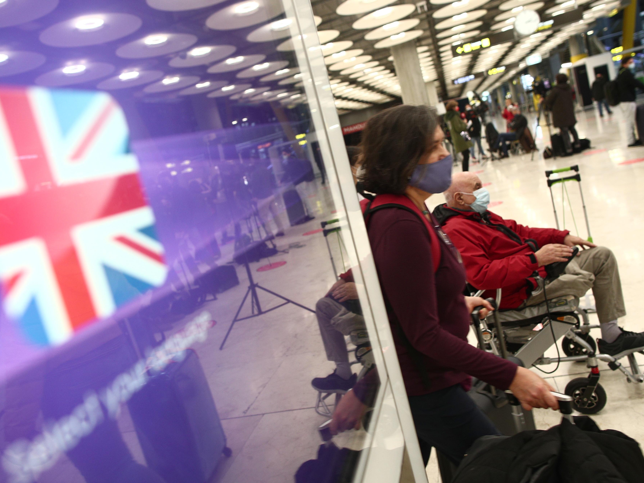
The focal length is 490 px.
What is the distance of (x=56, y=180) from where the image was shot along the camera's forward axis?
1.34 ft

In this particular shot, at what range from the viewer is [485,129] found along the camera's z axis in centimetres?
1498

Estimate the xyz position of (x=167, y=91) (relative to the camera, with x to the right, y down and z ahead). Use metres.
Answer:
(-0.21, -0.21, 0.66)

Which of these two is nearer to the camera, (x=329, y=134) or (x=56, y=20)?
(x=56, y=20)

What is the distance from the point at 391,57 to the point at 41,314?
771 inches

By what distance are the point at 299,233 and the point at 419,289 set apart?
40cm

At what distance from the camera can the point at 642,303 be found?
3.59 metres

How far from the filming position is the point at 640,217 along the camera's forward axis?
17.8ft

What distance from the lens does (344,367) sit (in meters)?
1.20

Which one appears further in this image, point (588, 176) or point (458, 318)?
point (588, 176)

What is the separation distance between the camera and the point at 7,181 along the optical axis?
0.36 metres

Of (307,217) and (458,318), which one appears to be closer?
(307,217)

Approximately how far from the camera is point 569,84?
11387 mm

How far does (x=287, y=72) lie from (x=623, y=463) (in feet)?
3.92

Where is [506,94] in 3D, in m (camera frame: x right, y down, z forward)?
(20.43, -16.32, 54.54)

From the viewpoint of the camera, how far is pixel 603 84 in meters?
15.6

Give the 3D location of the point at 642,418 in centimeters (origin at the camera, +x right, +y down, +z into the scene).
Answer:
(157, 87, 244)

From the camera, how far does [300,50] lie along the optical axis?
4.12ft

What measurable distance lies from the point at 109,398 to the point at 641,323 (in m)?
3.72

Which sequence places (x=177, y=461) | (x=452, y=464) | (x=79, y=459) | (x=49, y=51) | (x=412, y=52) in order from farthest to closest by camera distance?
(x=412, y=52) → (x=452, y=464) → (x=177, y=461) → (x=49, y=51) → (x=79, y=459)

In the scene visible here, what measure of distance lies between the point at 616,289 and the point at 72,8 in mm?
2989

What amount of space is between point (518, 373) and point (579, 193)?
6.45 m

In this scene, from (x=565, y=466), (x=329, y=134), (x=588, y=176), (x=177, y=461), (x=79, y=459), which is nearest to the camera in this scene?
(x=79, y=459)
